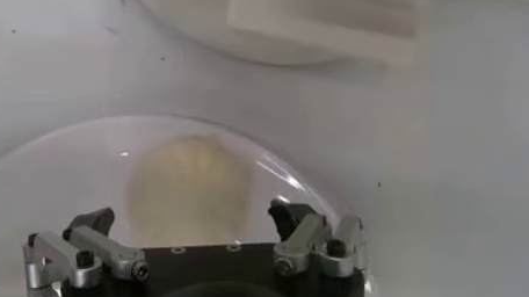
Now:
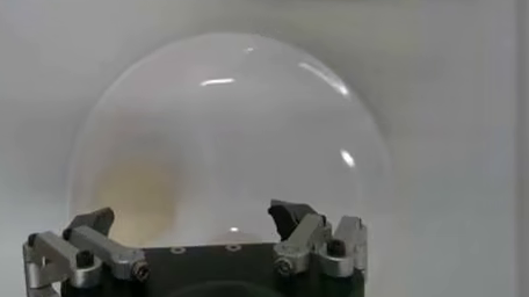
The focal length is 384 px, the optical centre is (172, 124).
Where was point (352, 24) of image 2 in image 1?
[336, 112]
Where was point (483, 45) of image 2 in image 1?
[503, 154]
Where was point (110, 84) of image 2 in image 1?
out of view
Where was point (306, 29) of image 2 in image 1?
[275, 113]
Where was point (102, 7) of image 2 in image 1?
out of view
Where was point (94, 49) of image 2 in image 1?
out of view
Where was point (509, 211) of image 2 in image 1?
out of view
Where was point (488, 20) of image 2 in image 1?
[509, 121]
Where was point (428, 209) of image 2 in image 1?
out of view
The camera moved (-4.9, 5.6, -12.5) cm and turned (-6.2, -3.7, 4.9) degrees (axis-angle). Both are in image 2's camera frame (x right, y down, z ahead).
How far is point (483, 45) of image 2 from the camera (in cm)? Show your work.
Same point in image 1: (503, 154)
Lens distortion: small
Corrected for the turn = (503, 154) rotated by (6.2, 3.7, -4.9) degrees = (549, 82)
Disparity in x = 549 - 483 = 66 px
Pixels from centre = 549 - 172 = 377 px
Depth = (focal length * move right - pixels from centre * move ahead) / disparity = (384 * (-4.9) - 377 * (-12.5)) / 66 = (-1881.6 - (-4712.5)) / 66 = 2830.9 / 66 = 42.9 cm
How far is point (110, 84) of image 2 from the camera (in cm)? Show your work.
Same point in image 1: out of view, so can't triangulate
Depth by eye: about 39.8 cm
